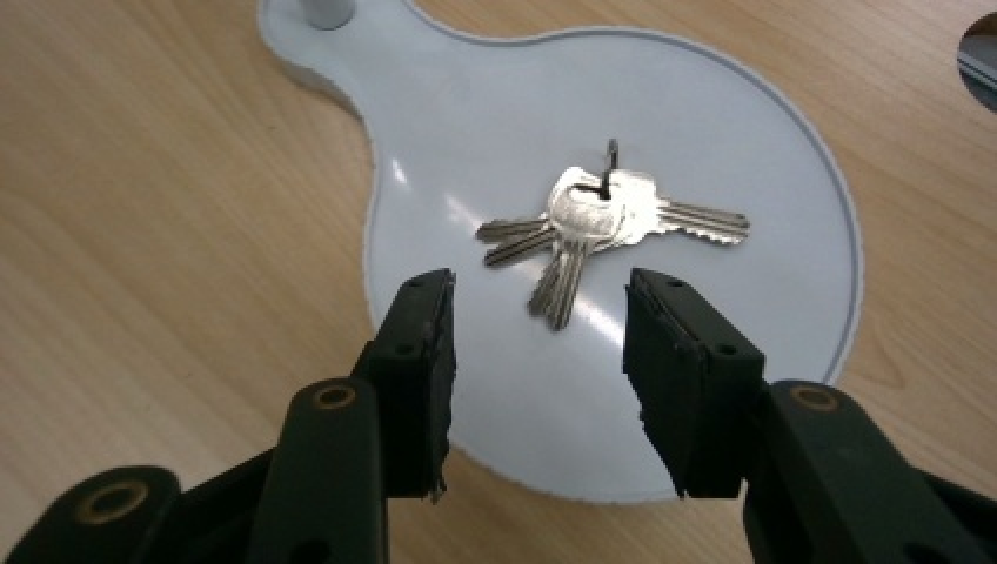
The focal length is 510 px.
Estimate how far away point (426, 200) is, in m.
0.184
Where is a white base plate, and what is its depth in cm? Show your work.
Position in the image: (490, 111)
Endpoints: (368, 286), (803, 118)
Apparent size = √((803 - 368)² + (286 - 118)²) = 466 px
True size ≈ 16.5 cm
Depth = focal length · true size / apparent size = 510 · 16.5 / 466 = 18.1 cm
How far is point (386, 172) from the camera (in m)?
0.187
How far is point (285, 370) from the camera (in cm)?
18.6
